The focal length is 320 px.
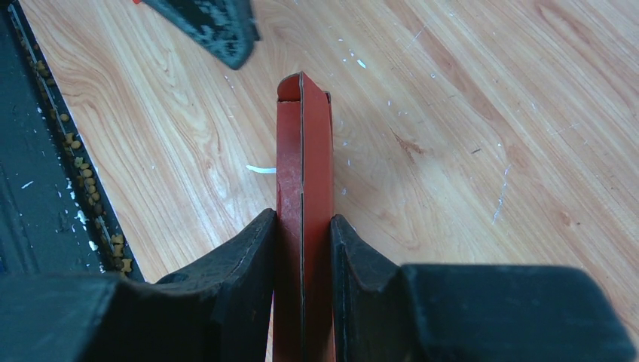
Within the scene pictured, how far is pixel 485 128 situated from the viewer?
230mm

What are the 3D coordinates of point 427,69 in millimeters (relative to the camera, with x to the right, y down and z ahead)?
(84, -83, 243)

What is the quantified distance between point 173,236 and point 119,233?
0.138 feet

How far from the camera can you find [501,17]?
0.251 metres

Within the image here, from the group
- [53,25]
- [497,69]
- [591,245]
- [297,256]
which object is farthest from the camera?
[53,25]

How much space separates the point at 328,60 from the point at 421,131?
0.089 metres

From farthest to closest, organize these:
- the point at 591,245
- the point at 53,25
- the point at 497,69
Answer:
the point at 53,25 → the point at 497,69 → the point at 591,245

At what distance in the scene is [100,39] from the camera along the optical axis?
26.3 centimetres

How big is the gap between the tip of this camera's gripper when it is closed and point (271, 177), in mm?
85

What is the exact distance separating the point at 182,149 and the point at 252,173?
5.6 cm

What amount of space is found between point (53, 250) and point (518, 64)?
0.363 meters

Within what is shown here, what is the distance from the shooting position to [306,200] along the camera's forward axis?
13.1 cm

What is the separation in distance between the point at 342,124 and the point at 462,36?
0.118 m

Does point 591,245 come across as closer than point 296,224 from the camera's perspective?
No

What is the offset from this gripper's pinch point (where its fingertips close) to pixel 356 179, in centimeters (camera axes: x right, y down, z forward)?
(3.4, -1.8, 7.7)

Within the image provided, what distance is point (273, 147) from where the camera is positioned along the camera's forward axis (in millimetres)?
234

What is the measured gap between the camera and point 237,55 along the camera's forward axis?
3.49 inches

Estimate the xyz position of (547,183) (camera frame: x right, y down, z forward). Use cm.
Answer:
(15.8, 0.3, 21.9)

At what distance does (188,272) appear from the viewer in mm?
78

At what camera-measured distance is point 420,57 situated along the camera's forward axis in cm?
24.5

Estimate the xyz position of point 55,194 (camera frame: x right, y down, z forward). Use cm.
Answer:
(-19.1, 1.2, 23.3)

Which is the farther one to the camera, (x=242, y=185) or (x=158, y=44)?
(x=158, y=44)

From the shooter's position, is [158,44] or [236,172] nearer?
[236,172]

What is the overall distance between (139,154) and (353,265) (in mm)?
212

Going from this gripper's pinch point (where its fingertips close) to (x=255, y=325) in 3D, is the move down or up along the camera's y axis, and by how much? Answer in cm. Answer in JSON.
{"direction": "down", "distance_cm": 2.5}

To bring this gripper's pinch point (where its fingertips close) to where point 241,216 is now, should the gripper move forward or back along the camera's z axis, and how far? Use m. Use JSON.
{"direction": "forward", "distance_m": 0.074}

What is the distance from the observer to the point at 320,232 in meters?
0.133
